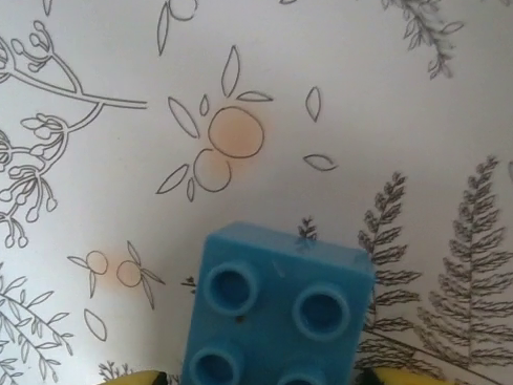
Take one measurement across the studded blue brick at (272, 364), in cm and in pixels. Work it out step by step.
Physical size ~ 3.1 cm
Edge pixels: (186, 349), (348, 378)
Apparent size = sqrt((348 - 186)**2 + (378 - 349)**2) = 165 px
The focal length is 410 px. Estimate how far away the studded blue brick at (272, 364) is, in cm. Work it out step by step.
Distance from the camera = focal length * physical size / apparent size = 410 * 3.1 / 165 = 7.7 cm
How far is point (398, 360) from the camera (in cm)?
9.1
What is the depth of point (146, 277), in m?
0.101
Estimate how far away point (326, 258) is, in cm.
7.5
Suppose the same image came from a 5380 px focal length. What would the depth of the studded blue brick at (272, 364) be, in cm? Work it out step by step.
Distance from the camera = focal length * physical size / apparent size = 5380 * 3.1 / 165 = 101.1 cm
